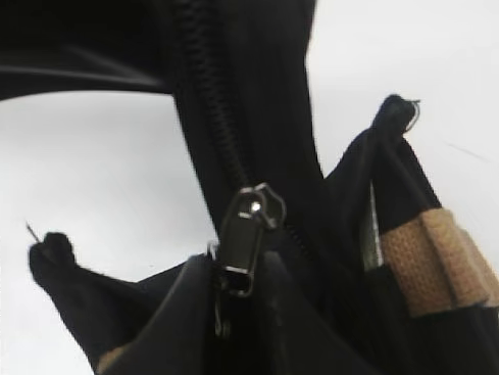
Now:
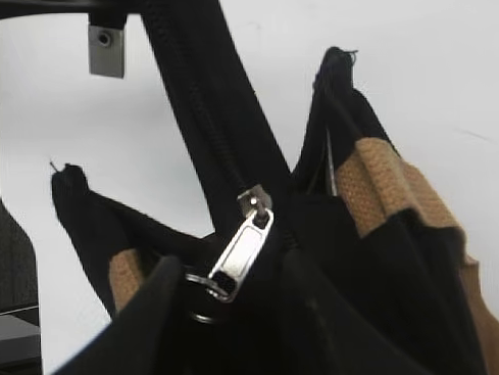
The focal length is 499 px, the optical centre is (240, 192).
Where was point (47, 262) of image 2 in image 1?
[12, 259]
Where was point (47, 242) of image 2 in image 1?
[13, 238]
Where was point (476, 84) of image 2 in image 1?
[465, 105]
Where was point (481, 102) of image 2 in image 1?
[469, 124]
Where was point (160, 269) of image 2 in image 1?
on the gripper
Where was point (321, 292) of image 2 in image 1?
on the gripper
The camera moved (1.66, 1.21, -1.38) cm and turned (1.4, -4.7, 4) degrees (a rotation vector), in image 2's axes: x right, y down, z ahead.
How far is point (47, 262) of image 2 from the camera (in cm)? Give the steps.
In image 1: (12, 259)
Lens distortion: small
Corrected for the turn = (12, 259) rotated by (-1.4, 4.7, -4) degrees = (64, 283)
Parallax in y = 283 - 262 = 21 px
Pixels from centre = 283 - 192 = 91 px
Depth = (focal length · move down - pixels from centre · move ahead) / parallax = (499 · 1.21 - 91 · (-1.38)) / 21 = (603.79 - (-125.58)) / 21 = 729.37 / 21 = 34.7 cm
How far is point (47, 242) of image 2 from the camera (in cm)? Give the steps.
In image 1: (13, 238)
Lens distortion: small
Corrected for the turn = (13, 238) rotated by (-1.4, 4.7, -4) degrees = (64, 262)
Parallax in y = 262 - 242 = 20 px
Pixels from centre = 262 - 192 = 70 px
Depth = (focal length · move down - pixels from centre · move ahead) / parallax = (499 · 1.21 - 70 · (-1.38)) / 20 = (603.79 - (-96.6)) / 20 = 700.39 / 20 = 35.0 cm
